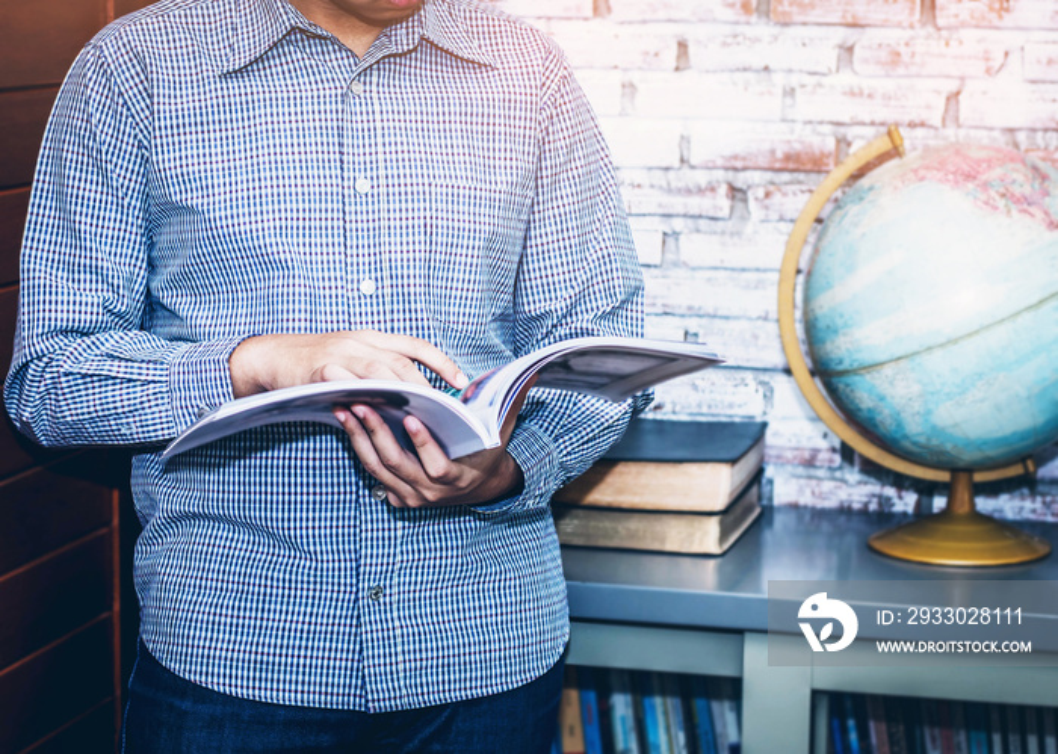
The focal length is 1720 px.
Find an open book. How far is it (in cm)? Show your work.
Position in the image: (466, 405)
Edge pixels: (162, 455), (720, 360)
Size in pixels = √((720 - 162)² + (455 - 360)²) = 566 px
Physical size ≈ 41.1 cm
Distance = focal length · physical size / size in pixels = 1720 · 41.1 / 566 = 124.9 cm
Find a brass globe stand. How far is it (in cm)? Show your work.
Position in the image: (960, 509)
Edge pixels: (806, 204), (966, 564)
Size in pixels = √((966 - 806)² + (564 - 204)²) = 394 px
Physical size ≈ 40.0 cm
Distance = focal length · physical size / size in pixels = 1720 · 40.0 / 394 = 174.6 cm
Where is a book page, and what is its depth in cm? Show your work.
Position in the image: (346, 395)
Edge pixels: (165, 449), (494, 434)
Size in pixels = √((494 - 165)² + (449 - 434)²) = 329 px
Physical size ≈ 23.3 cm
Distance = focal length · physical size / size in pixels = 1720 · 23.3 / 329 = 121.8 cm
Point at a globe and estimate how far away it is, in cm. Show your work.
Position in the image: (943, 305)
Edge pixels: (940, 148), (943, 466)
Size in pixels = √((943 - 940)² + (466 - 148)²) = 318 px
Physical size ≈ 29.6 cm
Distance = focal length · physical size / size in pixels = 1720 · 29.6 / 318 = 160.1 cm
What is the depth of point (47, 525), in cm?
152.6
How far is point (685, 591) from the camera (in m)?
1.636
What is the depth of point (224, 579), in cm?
140.1
